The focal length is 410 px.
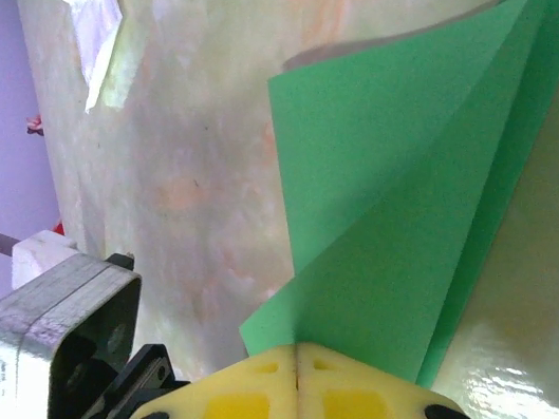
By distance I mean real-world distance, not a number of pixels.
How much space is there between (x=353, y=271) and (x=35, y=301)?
93mm

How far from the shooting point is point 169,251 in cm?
24.8

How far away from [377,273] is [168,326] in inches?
8.60

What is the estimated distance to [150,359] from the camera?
18.9 cm

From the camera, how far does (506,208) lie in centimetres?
8.2

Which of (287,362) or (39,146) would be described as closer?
(287,362)

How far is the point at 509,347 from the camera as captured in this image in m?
0.09

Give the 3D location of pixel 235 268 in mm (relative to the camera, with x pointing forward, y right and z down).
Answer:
(183, -19, 26)

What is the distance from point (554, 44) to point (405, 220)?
4.2 centimetres

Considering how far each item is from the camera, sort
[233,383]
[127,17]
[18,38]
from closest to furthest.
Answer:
[233,383] → [127,17] → [18,38]

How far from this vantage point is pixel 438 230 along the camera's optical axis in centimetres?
8.7

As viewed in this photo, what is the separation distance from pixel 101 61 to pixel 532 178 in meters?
0.27

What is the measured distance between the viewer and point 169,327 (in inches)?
10.77

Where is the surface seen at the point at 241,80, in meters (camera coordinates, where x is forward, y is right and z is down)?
(0.152, -0.014, -0.048)

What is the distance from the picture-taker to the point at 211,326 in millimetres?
216

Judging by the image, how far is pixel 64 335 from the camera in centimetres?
11.4

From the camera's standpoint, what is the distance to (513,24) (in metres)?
0.07

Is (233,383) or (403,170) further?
(403,170)

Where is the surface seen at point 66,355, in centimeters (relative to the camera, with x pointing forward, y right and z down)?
(11.8, -6.1, 4.1)

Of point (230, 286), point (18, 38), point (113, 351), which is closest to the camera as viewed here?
point (113, 351)

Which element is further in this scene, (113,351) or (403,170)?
(113,351)

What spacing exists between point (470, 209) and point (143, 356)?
15.9 cm

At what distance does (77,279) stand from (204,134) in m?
0.08
